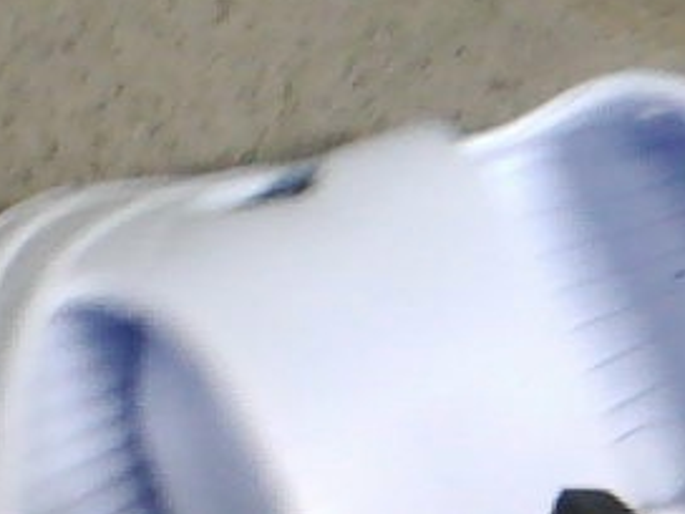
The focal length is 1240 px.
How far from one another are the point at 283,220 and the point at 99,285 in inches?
1.41

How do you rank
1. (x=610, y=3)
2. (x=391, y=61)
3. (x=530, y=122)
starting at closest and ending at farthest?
(x=530, y=122) < (x=391, y=61) < (x=610, y=3)

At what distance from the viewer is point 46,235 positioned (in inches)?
7.43

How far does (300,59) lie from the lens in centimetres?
31.1

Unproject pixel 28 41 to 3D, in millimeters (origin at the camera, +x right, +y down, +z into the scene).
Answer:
(-64, -44, 250)

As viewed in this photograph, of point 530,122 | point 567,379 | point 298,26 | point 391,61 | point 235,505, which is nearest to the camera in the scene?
point 235,505

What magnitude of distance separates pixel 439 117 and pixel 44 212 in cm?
17.1

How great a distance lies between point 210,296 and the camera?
181 mm

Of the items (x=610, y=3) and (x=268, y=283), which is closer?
(x=268, y=283)

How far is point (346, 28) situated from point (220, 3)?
4.5cm

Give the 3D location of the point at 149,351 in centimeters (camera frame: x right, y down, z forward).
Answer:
(-2.9, 1.4, 18.3)

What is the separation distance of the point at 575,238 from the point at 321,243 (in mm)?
88

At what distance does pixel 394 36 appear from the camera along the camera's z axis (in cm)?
34.6

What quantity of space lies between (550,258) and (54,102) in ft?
0.356

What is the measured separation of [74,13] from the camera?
262 mm

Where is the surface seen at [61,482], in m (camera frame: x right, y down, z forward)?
(-0.039, 0.031, 0.170)

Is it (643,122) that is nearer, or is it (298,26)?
(643,122)

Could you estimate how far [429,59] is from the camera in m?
0.354

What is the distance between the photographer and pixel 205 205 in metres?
0.203

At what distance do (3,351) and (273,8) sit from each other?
0.531 ft

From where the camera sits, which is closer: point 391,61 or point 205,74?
point 205,74

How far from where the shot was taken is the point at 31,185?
0.237 m

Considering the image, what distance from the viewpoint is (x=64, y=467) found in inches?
6.74
